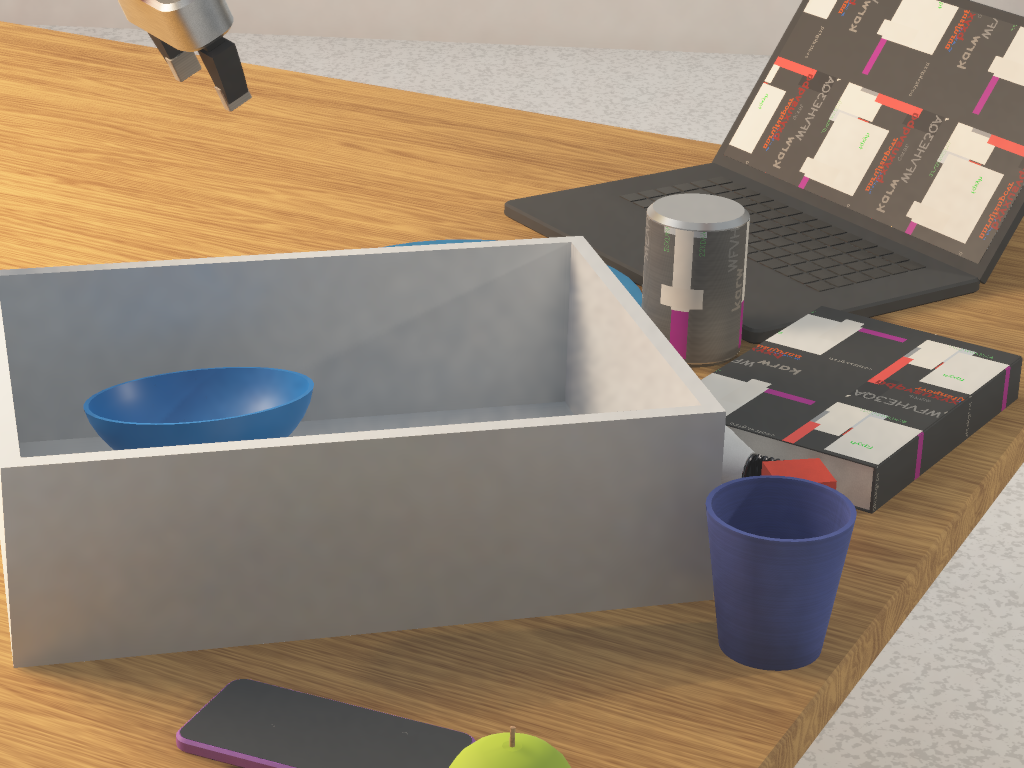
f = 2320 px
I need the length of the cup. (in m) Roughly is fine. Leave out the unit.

0.1

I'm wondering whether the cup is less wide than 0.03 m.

no

